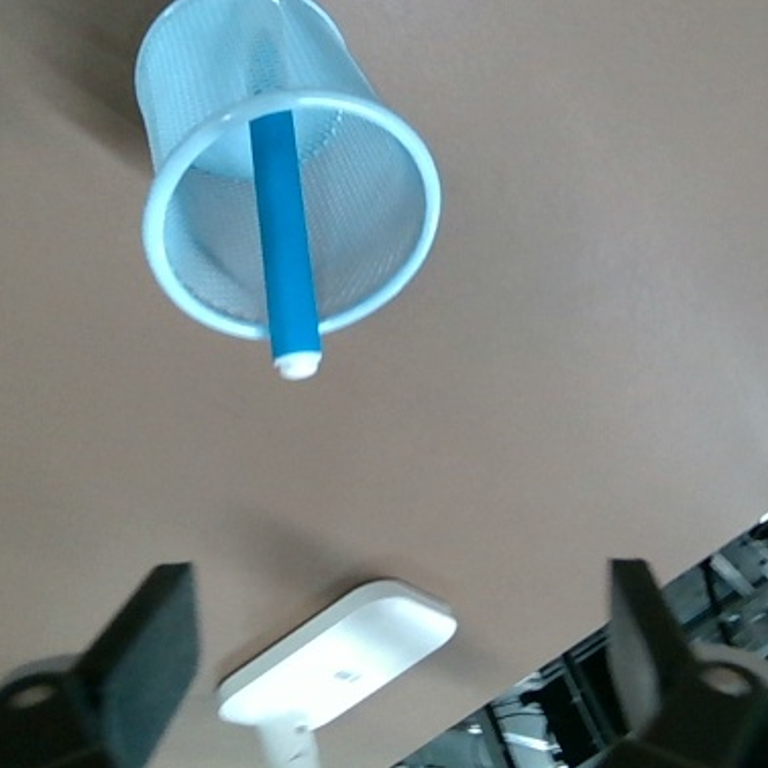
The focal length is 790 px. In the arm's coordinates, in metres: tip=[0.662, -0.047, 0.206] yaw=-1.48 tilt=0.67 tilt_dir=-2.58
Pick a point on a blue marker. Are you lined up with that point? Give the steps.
Blue marker: pixel (280, 245)
Going straight down, the gripper lands at: (290, 261)
Offset right in the picture: about -0.002 m
Offset up in the picture: about 0.003 m
Picture right, in the arm's axes = (cos(yaw), sin(yaw)) = (cos(-1.48), sin(-1.48)) = (0.091, -0.996)
Picture up, in the arm's axes = (-sin(yaw), cos(yaw)) = (0.996, 0.091)
Move = offset right * picture right + offset up * picture up = -0.002 * (0.091, -0.996) + 0.003 * (0.996, 0.091) = (0.003, 0.002) m
New position = tip + move = (0.662, -0.047) + (0.003, 0.002) = (0.665, -0.045) m
Distance to move = sqrt(0.003^2 + 0.002^2) = 0.004 m
Lined up (within 0.02 m)? 0.004 < 0.02, so yes
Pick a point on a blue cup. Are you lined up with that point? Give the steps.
Blue cup: pixel (212, 60)
Going straight down, the gripper lands at: (290, 261)
Offset right in the picture: about -0.009 m
Offset up in the picture: about 0.050 m
Picture right, in the arm's axes = (cos(yaw), sin(yaw)) = (cos(-1.48), sin(-1.48)) = (0.091, -0.996)
Picture up, in the arm's axes = (-sin(yaw), cos(yaw)) = (0.996, 0.091)
Move = offset right * picture right + offset up * picture up = -0.009 * (0.091, -0.996) + 0.050 * (0.996, 0.091) = (0.049, 0.014) m
New position = tip + move = (0.662, -0.047) + (0.049, 0.014) = (0.711, -0.033) m
Distance to move = sqrt(0.049^2 + 0.014^2) = 0.051 m
Lined up (within 0.02 m)? 0.051 >= 0.02, so no
